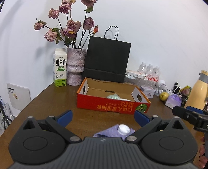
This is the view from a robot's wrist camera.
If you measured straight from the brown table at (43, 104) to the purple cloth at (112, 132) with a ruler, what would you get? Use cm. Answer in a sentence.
A straight line from the brown table at (43, 104) to the purple cloth at (112, 132) would be 32.3 cm long.

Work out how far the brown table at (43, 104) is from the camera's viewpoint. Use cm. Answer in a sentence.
The brown table at (43, 104) sits 37.5 cm from the camera.

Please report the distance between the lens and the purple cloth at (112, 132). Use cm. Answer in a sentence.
The purple cloth at (112, 132) appears at a camera distance of 27.8 cm.

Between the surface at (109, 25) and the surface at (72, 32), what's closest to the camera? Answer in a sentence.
Looking at the surface at (109, 25) and the surface at (72, 32), the camera sits closer to the surface at (72, 32).

